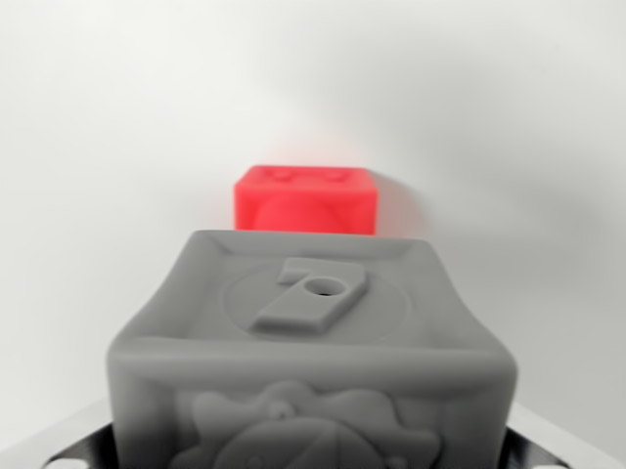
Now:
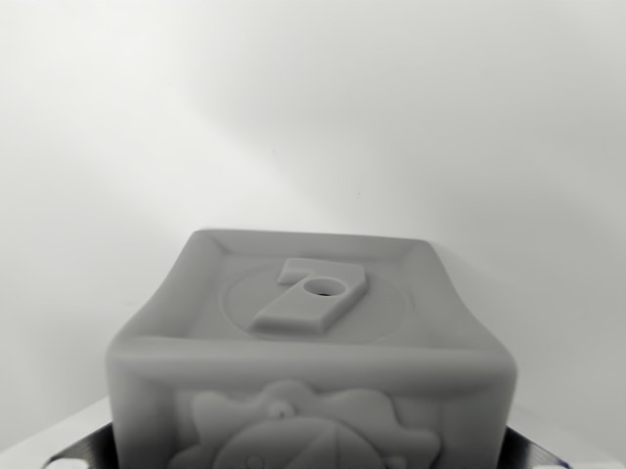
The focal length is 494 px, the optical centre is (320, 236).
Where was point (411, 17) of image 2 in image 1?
out of view
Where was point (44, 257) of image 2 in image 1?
[491, 47]
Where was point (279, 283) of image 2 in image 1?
moved
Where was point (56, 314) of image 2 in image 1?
[495, 81]
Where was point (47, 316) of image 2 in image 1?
[490, 83]
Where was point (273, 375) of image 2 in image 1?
moved
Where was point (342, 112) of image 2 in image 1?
out of view
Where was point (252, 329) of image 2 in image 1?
moved
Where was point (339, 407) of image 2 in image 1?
moved
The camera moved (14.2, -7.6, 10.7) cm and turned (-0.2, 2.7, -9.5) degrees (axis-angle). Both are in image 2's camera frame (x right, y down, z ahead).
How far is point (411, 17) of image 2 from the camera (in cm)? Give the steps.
In image 1: out of view, so can't triangulate
Depth by eye ≈ 10.1 cm
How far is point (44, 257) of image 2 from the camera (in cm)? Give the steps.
In image 1: (491, 47)
Lens distortion: small
Without the rotation = (491, 47) rotated by (0.2, -2.7, 9.5) degrees = (494, 77)
Disparity in x = 494 − 44 = 450 px
Pixels from centre = 494 − 320 = 174 px
Depth = (focal length × move right − pixels from centre × move ahead) ÷ disparity = (494 × 14.2 − 174 × 10.7) ÷ 450 = (7014.8 − 1861.8) ÷ 450 = 5153 ÷ 450 = 11.5 cm
